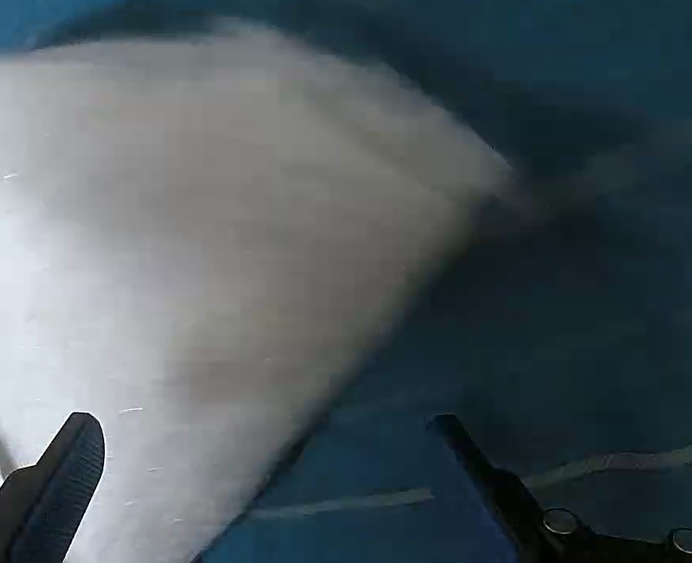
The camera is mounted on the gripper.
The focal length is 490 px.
[request] Quick one: depth of the blue sheet @ <583, 67> in centimetres? Answer in a sentence.
[reply] It's 12.0 cm away.
[request] What's the depth of the point at <562, 67> in this frame in centimetres? Tell me briefly.
[reply] Looks like 12.3 cm.
[request] Is the point at <536, 9> more in the foreground than the point at <501, 448>?
[reply] yes
[request] Taking depth into account, what's the distance between the point at <409, 429> and the point at <562, 67> in centimetres? Answer in a sentence.
[reply] They're about 12.8 cm apart.
[request] Looking at this photo, what's the depth of the point at <606, 415> in centimetres? Tell me briefly.
[reply] About 13.5 cm from the camera.
[request] Tell me how much more distant the point at <409, 429> is than the point at <481, 153>. (in centimetres) Tell me briefly.
[reply] Approximately 2.7 cm.
[request] Estimate the camera's range to the point at <501, 294>. (in centimetres) Answer in a sentence.
[reply] The camera is 14.7 cm from the point at <501, 294>.
